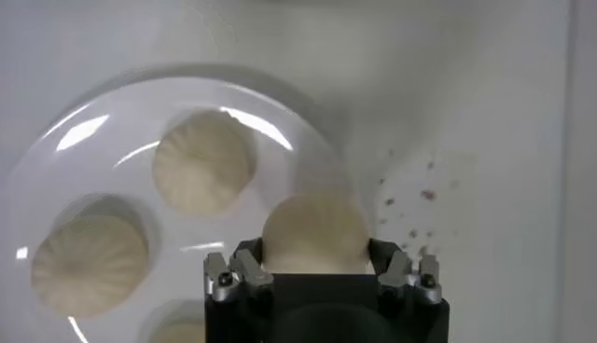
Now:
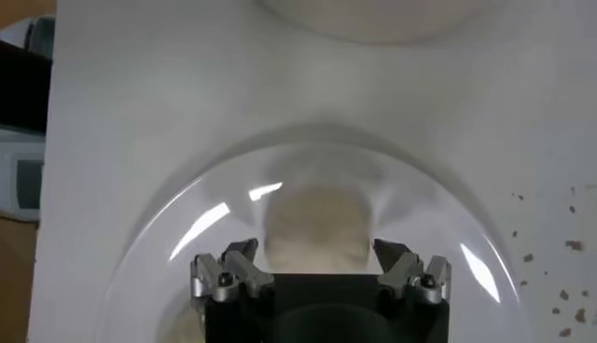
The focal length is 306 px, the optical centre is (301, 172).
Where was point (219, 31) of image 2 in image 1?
out of view
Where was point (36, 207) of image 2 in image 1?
out of view
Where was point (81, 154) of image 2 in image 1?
out of view
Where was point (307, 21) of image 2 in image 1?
out of view
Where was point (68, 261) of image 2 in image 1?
out of view
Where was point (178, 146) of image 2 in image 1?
[91, 75]
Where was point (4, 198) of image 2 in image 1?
out of view
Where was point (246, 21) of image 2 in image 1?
out of view
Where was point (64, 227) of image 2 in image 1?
out of view
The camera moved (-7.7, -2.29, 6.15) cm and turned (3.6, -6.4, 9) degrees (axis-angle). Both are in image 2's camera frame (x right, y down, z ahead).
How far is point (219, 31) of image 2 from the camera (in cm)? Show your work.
Match in image 1: out of view, so can't triangulate
Depth by eye: about 26.9 cm
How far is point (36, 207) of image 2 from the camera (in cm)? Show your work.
Match in image 1: out of view, so can't triangulate
Depth by eye: about 74.6 cm
